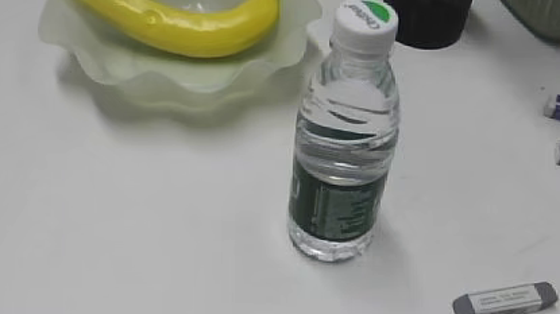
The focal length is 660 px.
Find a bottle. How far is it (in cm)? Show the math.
Pixel: (346, 139)
Opposite edges: (297, 126), (397, 135)
Size in the image = √((397 - 297)² + (135 - 126)²) = 100 px
Actual size ≈ 5.4 cm
Distance = focal length · actual size / size in the image = 660 · 5.4 / 100 = 35.6 cm
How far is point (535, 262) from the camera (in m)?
0.444
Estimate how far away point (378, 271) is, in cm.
43.0
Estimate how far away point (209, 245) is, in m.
0.433
